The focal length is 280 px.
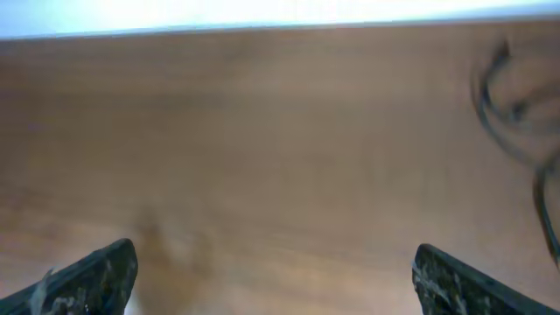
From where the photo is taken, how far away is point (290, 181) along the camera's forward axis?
0.46 m

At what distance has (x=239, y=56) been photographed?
54.8 cm

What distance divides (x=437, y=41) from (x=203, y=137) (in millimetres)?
429

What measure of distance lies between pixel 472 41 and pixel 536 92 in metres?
0.12

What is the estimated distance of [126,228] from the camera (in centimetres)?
52.2

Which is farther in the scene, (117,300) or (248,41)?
(248,41)

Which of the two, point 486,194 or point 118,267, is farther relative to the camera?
point 486,194

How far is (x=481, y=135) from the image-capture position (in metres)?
0.41

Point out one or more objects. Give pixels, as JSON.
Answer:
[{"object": "cables", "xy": [480, 92]}]

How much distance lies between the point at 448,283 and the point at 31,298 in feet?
0.33

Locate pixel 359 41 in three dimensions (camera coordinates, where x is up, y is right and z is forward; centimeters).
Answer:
(19.9, 14.1, 49.1)

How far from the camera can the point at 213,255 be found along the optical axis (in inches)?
18.40

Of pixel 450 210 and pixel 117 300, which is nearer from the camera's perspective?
pixel 117 300

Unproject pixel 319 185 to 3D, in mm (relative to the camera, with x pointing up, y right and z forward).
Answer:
(-45, 66, 450)

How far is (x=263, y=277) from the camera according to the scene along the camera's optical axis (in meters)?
0.44

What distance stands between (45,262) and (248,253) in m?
0.42

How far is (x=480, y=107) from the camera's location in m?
0.42

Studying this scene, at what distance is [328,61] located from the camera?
0.50m
